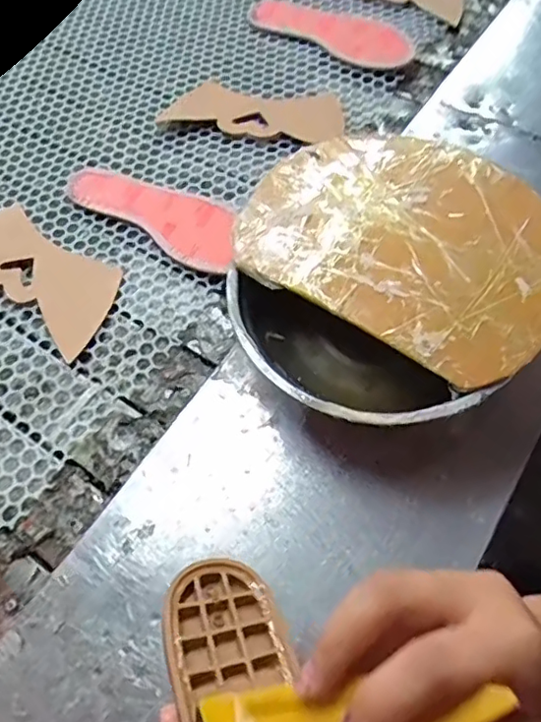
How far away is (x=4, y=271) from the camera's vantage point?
55.3 centimetres

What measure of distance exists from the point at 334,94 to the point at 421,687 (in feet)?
2.04

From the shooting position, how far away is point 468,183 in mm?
450

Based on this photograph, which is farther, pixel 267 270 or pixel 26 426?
pixel 26 426

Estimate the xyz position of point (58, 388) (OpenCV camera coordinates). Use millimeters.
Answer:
(-181, 23, 500)

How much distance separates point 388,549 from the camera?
1.276 feet

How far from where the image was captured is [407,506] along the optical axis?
1.317 feet

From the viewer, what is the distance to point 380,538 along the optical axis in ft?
1.29

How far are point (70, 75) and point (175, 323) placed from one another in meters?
0.41

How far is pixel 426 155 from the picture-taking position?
0.47m

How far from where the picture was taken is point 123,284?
550 mm

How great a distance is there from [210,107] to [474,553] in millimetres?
536

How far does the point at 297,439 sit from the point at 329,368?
0.06 m

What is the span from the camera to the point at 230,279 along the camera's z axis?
0.43 m

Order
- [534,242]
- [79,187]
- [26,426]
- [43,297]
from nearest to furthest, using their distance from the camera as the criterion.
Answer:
1. [534,242]
2. [26,426]
3. [43,297]
4. [79,187]

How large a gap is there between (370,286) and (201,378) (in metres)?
0.17

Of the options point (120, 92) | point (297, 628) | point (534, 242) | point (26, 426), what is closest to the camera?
point (297, 628)

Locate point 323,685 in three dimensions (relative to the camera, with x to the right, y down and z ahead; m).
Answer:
(0.020, 0.120, 0.218)

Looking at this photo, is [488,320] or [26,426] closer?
[488,320]

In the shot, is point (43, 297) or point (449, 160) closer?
point (449, 160)

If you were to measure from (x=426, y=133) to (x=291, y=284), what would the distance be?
0.29 m

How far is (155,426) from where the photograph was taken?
18.83 inches

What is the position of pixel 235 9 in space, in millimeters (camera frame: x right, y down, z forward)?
(-46, -464, 757)
